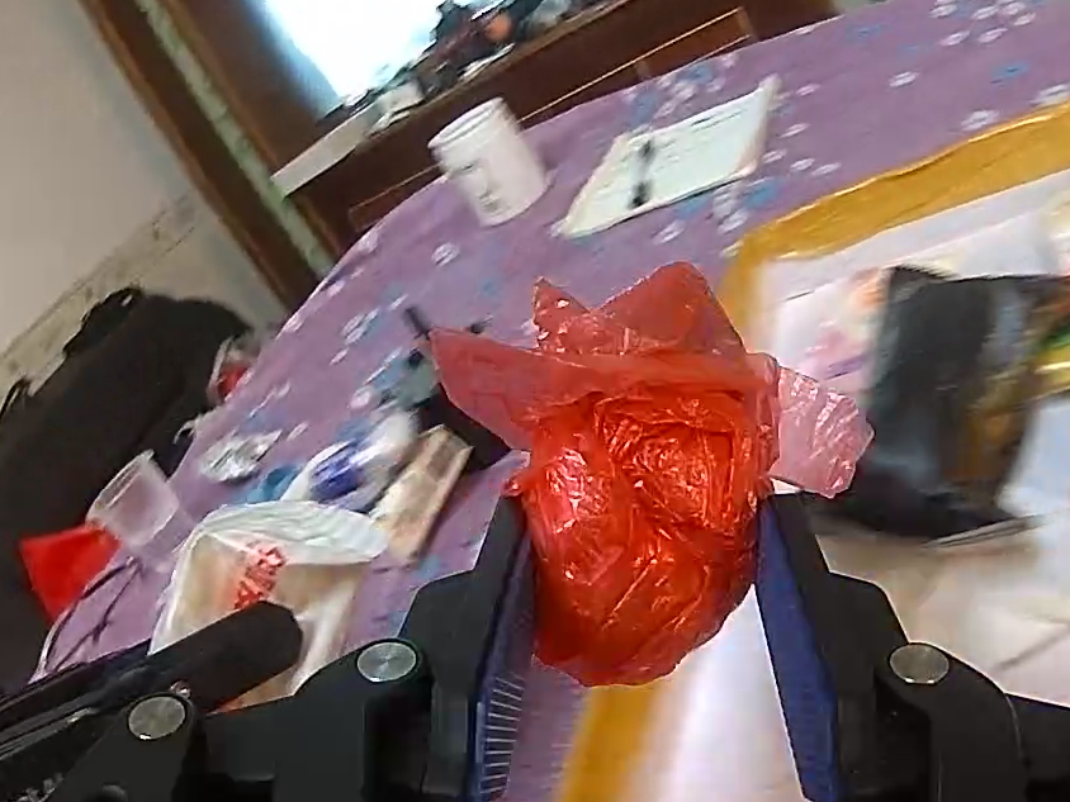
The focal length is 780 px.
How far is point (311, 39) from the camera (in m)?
1.776
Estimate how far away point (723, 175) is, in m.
0.583
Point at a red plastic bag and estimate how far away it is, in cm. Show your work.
Location: (642, 409)
Edges: (587, 308), (703, 641)
Size in pixels = sqrt((703 - 587)**2 + (641 - 308)**2) = 353 px
Real size ~ 5.9 cm
Distance from the camera = focal length * real size / size in pixels = 780 * 5.9 / 353 = 13.0 cm
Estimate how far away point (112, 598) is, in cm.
52.2
